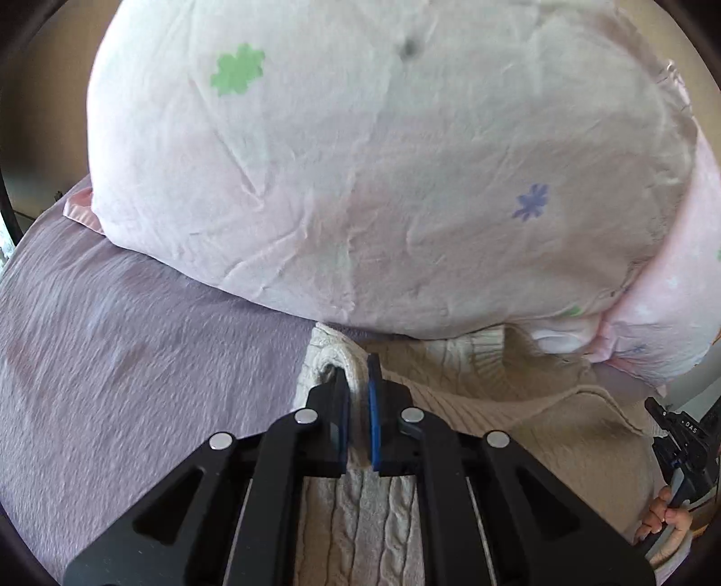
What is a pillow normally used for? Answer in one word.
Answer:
Sleeping
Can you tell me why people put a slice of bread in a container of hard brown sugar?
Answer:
The bread's moisture softens the sugar so it is easier to scoop.
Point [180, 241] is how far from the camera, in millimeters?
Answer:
127
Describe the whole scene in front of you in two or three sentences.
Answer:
My black gripper is reaching over a bed with a purplish sheet, and its jaws are at a fold of a cream cable-knit garment. Pale pillows with small flower shapes lie at the far side. At the right edge, a hand is holding another black gripper device.
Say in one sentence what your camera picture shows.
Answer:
It shows a black gripper at a fold of cream knitwear on a bed, with pale flower-patterned pillows behind it.
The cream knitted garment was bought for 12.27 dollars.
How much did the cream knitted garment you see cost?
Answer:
12.27 dollars
